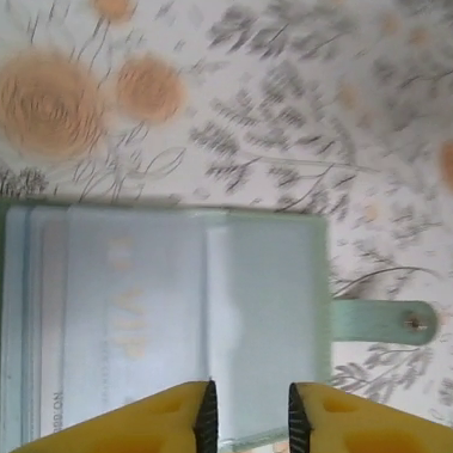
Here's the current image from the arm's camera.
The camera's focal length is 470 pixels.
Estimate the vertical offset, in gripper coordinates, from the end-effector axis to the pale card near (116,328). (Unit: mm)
Down 33 mm
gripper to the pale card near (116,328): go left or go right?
Left
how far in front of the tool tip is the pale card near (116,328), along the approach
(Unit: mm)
Approx. 67 mm
